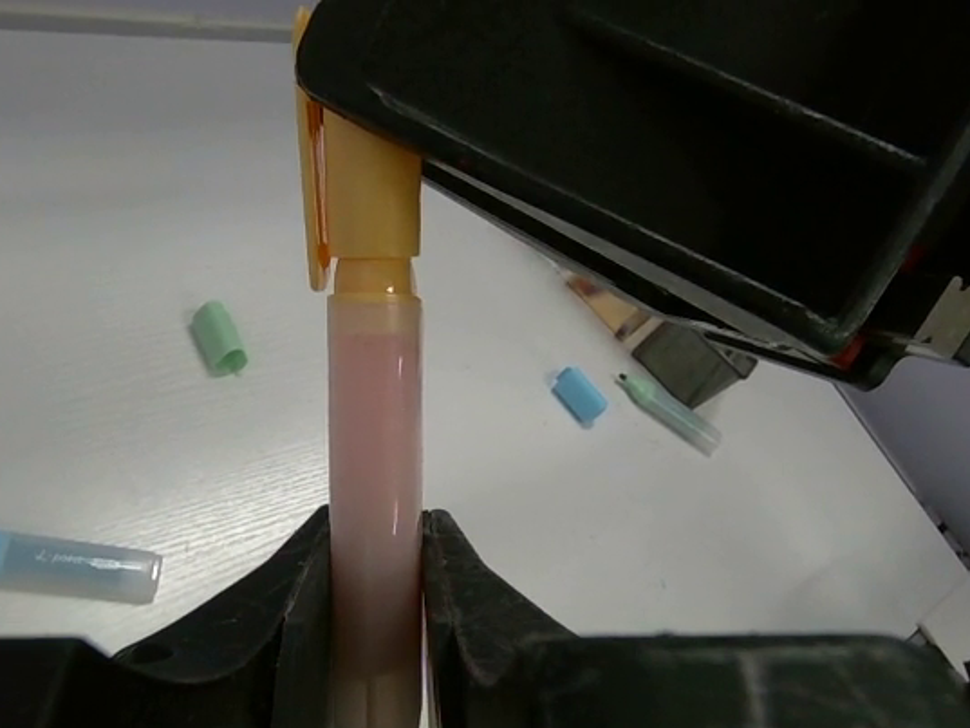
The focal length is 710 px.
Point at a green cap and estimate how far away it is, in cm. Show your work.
Location: (217, 336)
Opposite edges: (202, 306), (232, 374)
Size in the image = √((232 - 202)² + (374 - 306)²) = 74 px
Real size ≈ 4.5 cm
Depth = focal length · real size / size in the image = 710 · 4.5 / 74 = 43.2 cm
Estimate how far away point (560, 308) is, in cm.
60.3
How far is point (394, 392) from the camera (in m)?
0.104
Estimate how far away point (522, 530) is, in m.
0.479
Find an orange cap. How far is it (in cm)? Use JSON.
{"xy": [373, 190], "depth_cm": 10.0}
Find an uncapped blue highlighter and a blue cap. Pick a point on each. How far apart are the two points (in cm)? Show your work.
Uncapped blue highlighter: pixel (56, 564), depth ≈ 33.9 cm
Blue cap: pixel (577, 396), depth ≈ 54.5 cm
Gap in the image plane ≈ 31.3 cm
Depth gap = 54.5 - 33.9 = 20.6 cm
Distance = √(gap in the image plane² + depth gap²) = √(31.3² + 20.6²) = 37.5 cm
